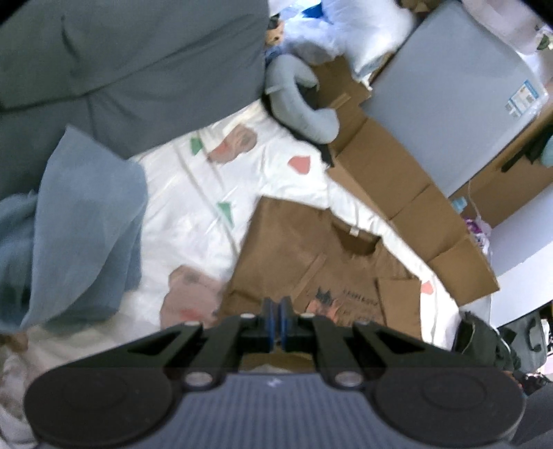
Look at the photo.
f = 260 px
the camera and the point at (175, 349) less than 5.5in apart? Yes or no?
Yes.

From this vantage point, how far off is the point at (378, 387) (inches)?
2.1

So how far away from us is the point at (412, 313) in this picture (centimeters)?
62.0

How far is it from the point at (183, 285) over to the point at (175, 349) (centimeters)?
36.5

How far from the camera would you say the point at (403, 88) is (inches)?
24.5

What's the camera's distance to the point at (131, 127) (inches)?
16.2

